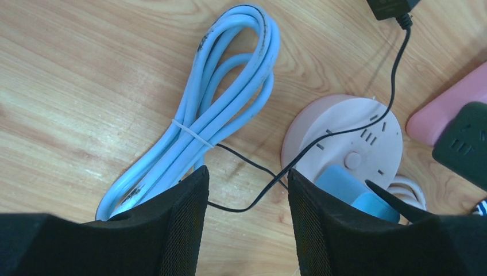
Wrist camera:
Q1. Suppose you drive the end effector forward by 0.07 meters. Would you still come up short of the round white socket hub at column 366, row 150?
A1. Nope

